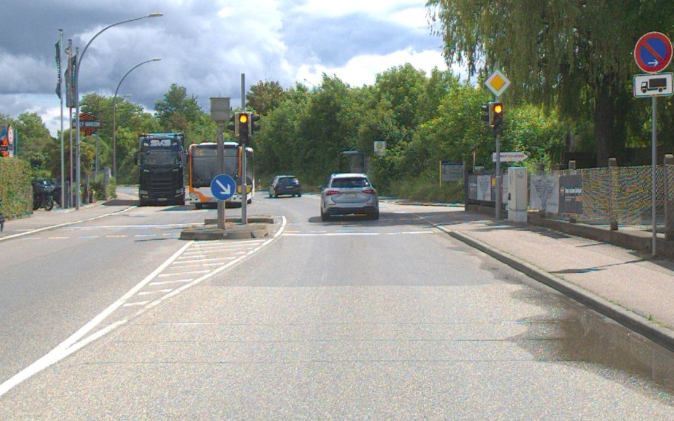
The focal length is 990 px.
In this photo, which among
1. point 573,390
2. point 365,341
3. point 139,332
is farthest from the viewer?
point 139,332

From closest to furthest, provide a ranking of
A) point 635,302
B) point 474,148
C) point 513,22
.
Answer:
point 635,302 < point 513,22 < point 474,148

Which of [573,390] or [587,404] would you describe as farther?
[573,390]

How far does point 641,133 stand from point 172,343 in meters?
33.3

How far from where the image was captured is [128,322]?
10360 millimetres

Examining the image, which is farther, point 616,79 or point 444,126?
point 444,126

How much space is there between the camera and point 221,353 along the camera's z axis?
8540 mm

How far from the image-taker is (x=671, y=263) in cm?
1407

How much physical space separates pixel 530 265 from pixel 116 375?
28.5 ft

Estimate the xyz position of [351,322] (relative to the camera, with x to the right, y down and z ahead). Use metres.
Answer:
(0.16, 1.09, 10.11)

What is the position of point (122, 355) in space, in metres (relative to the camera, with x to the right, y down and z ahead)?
(-1.77, 1.15, 8.40)

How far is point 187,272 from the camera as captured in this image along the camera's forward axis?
15.6 metres

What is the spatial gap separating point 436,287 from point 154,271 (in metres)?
4.97

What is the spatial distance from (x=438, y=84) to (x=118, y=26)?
21.4 meters

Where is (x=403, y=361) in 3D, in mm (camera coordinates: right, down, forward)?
(541, 1171, 8092)

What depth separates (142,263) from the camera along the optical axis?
693 inches

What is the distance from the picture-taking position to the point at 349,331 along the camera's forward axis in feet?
31.3

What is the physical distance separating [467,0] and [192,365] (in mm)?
25733

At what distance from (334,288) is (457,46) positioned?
22770mm

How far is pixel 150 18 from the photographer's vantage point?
153 ft

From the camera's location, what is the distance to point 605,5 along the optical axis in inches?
1286

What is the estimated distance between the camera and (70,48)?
51.2 m

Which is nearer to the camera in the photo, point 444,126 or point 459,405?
point 459,405
